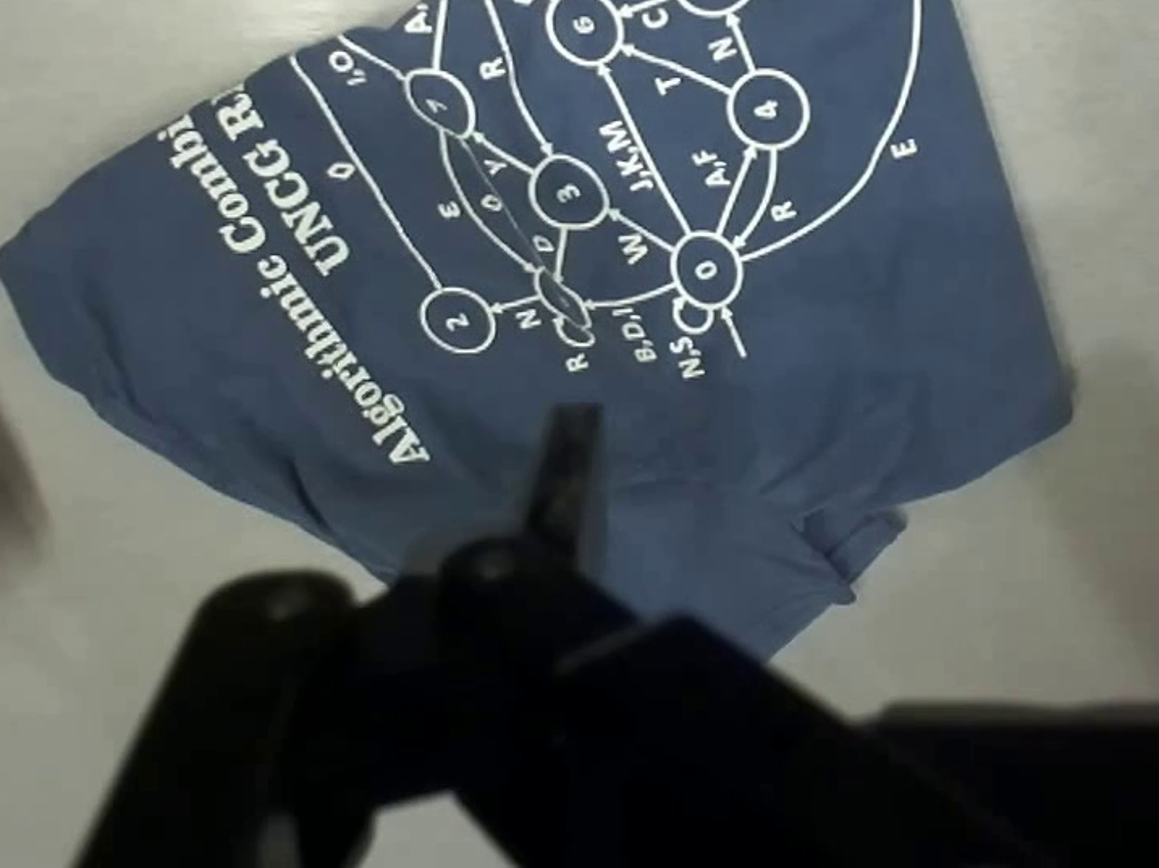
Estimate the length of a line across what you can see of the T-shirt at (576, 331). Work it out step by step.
Physical size ≈ 31.9 cm
Endpoints: (222, 491), (993, 144)
Size in pixels = √((993 - 222)² + (491 - 144)²) = 845 px
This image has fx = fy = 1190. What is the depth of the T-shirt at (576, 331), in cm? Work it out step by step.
Depth = focal length × physical size / size in pixels = 1190 × 31.9 / 845 = 44.9 cm
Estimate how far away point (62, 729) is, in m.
0.539
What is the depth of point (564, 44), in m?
0.398
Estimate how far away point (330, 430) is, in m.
0.452
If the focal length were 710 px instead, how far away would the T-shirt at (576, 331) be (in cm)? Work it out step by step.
Depth = focal length × physical size / size in pixels = 710 × 31.9 / 845 = 26.8 cm
